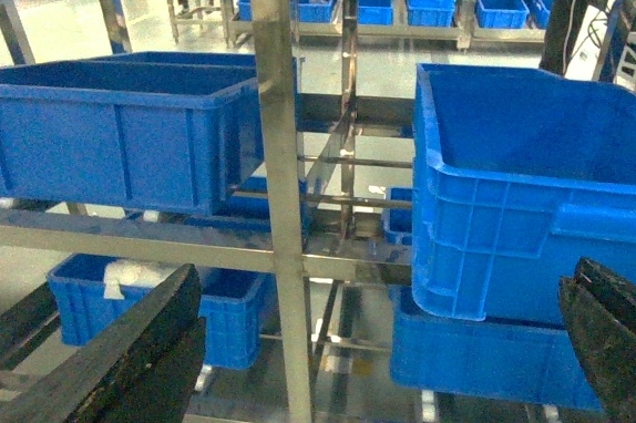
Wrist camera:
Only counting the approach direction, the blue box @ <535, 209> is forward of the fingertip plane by 0.23 m.
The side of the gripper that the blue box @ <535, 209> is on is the right.
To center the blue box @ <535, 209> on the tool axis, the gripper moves 0.15 m to the right and 0.15 m down.
